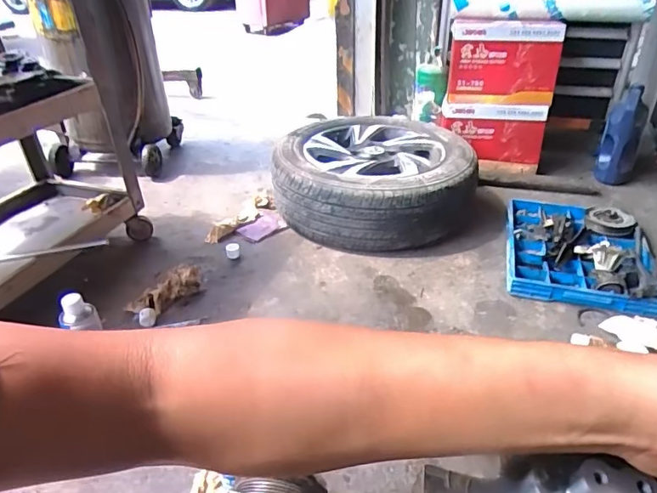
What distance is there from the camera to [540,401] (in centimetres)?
23.3

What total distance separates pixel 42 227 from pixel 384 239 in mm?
1046

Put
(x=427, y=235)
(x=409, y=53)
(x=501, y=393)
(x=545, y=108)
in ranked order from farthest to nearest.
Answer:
(x=409, y=53), (x=545, y=108), (x=427, y=235), (x=501, y=393)

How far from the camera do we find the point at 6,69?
1.304 meters

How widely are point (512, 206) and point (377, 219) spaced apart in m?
0.476

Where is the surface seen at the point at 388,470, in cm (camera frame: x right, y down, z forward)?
(10.2, 37.7, 84.3)

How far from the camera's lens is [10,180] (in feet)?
6.732

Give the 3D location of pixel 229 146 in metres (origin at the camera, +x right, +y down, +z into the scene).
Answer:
(-0.435, -0.438, 2.205)

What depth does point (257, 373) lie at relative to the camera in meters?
0.253

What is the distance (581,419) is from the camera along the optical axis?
0.227 meters

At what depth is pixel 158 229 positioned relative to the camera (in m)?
1.652

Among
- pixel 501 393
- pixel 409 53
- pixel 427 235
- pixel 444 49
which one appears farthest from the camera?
pixel 409 53

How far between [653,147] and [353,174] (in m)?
1.363

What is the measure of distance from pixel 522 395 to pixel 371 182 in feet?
3.874

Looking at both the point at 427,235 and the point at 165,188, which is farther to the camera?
the point at 165,188

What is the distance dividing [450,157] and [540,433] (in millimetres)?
1369

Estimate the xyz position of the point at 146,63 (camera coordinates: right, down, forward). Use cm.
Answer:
(-77.1, -77.7, 213.7)

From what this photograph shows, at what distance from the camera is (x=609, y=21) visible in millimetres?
1715

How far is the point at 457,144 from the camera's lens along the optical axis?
1.600 m

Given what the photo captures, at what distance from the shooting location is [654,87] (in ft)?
6.574

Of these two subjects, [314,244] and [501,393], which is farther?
[314,244]

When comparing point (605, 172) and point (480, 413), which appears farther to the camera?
point (605, 172)

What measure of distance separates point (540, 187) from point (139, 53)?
5.538 ft
